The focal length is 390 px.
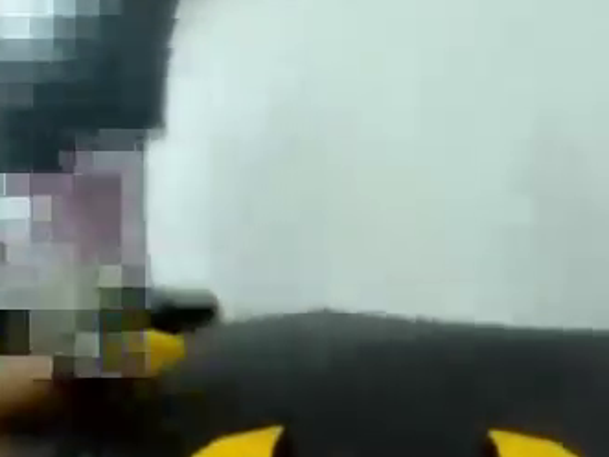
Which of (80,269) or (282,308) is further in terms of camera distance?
(282,308)

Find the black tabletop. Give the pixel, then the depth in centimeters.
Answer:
(403,374), 39.4 centimeters

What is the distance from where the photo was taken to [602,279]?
1.370 feet

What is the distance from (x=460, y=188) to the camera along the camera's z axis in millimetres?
613

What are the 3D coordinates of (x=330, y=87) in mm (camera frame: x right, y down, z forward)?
(50, -332, 879)

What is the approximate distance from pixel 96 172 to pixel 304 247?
547 mm

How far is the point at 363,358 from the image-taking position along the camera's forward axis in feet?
1.587

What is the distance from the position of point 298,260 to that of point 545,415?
32.04 inches

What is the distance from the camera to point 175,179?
1823 mm

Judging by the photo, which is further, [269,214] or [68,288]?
[269,214]

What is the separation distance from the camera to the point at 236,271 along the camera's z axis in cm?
131.8

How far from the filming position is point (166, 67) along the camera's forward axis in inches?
28.03

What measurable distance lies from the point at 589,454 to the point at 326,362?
0.358 m

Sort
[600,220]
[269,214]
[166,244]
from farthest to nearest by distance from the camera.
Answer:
1. [166,244]
2. [269,214]
3. [600,220]

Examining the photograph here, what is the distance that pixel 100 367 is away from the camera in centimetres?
28.5

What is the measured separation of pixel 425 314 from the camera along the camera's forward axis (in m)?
0.694

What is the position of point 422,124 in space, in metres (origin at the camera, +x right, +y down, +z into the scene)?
(0.208, -0.193, 0.670)

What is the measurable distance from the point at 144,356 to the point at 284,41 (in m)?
0.988
